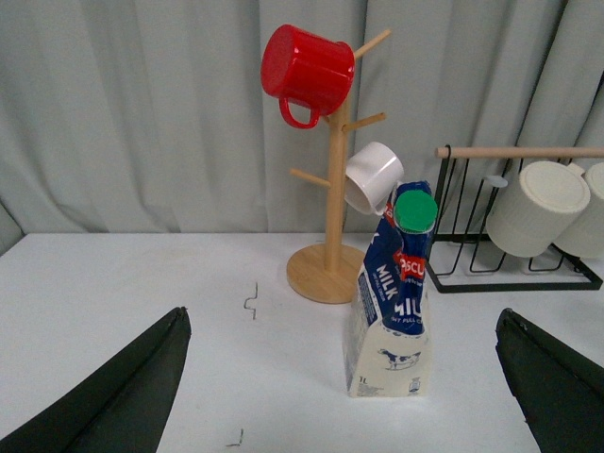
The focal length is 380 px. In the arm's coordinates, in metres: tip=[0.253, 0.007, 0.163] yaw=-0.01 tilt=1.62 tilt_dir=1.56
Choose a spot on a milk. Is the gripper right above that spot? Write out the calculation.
Milk: pixel (392, 310)
Going straight down, the gripper lands: below the image
Offset right in the image ≈ 0.064 m
Offset up in the image ≈ 0.151 m
Image right, in the arm's axes = (cos(yaw), sin(yaw)) = (cos(-0.01), sin(-0.01)) = (1.000, -0.010)
Image up, in the arm's axes = (-sin(yaw), cos(yaw)) = (0.010, 1.000)
Move = offset right · image right + offset up · image up = 0.064 · (1.000, -0.010) + 0.151 · (0.010, 1.000) = (0.066, 0.150) m
Target = tip + move = (0.253, 0.007) + (0.066, 0.150) = (0.319, 0.157) m
Distance to move = √(0.066² + 0.150²) = 0.164 m
Lined up (within 0.02 m)? 0.164 ≥ 0.02, so no
